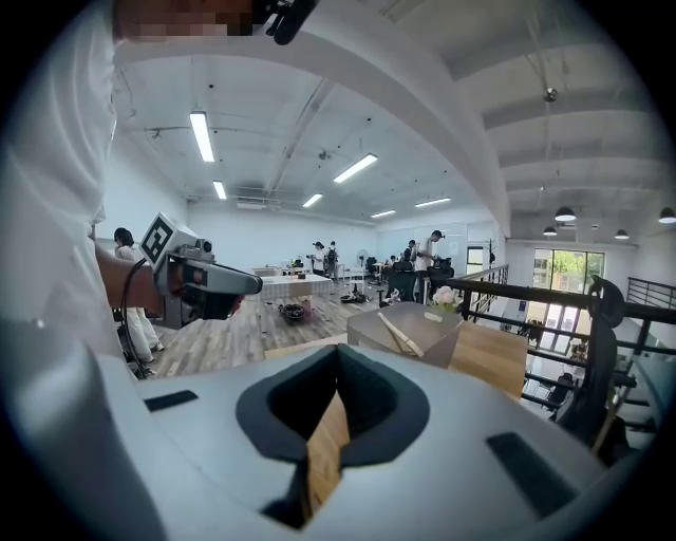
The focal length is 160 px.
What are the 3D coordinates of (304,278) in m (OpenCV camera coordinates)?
(-0.558, 0.175, 2.652)

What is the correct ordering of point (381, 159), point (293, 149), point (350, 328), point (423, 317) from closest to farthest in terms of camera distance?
point (350, 328) < point (423, 317) < point (293, 149) < point (381, 159)

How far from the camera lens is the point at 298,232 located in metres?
5.825

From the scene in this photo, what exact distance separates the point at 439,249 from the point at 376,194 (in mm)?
3017

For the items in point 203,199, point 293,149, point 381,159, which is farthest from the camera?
point 203,199

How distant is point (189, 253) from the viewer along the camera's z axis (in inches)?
7.05

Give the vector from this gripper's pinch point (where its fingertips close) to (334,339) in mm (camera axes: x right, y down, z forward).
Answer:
(-10, 307, 654)

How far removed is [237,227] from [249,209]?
2.563ft

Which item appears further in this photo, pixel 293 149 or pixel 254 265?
pixel 254 265

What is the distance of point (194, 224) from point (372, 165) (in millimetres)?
5928

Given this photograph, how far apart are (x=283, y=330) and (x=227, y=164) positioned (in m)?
3.889

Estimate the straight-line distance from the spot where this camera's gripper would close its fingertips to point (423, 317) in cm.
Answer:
58.6

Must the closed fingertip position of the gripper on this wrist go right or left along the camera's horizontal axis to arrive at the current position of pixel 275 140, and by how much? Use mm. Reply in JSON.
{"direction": "left", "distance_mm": 1189}

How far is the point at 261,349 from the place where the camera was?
1770 millimetres

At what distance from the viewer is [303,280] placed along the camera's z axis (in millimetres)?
2527

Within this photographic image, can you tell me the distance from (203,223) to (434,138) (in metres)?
6.399

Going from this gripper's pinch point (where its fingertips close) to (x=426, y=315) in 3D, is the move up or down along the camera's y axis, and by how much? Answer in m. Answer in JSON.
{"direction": "down", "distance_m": 0.133}

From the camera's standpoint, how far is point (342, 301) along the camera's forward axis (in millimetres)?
3860

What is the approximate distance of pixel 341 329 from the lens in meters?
2.450

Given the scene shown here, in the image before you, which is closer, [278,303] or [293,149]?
[293,149]

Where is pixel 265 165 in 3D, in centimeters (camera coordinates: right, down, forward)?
(-174.9, -249.5, 328.6)

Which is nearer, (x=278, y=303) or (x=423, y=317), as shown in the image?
(x=423, y=317)

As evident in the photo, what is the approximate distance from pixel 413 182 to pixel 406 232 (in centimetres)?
186.6

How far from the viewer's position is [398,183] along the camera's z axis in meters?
4.609

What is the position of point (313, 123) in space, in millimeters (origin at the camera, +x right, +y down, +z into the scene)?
(-437, -2586, 2243)

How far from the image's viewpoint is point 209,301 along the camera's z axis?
194 mm

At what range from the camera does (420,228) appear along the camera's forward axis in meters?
5.311
